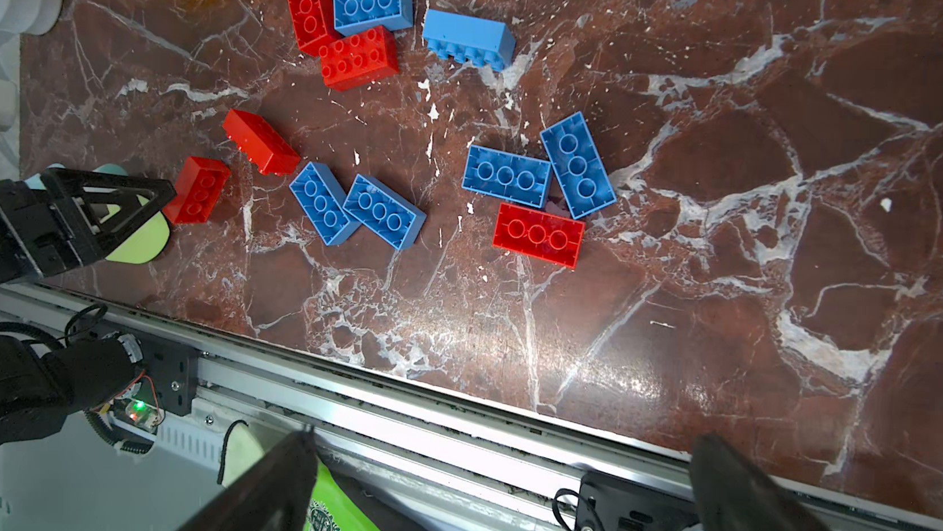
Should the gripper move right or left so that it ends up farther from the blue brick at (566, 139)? left
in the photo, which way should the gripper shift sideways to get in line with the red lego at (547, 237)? right
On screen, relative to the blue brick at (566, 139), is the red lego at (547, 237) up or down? down
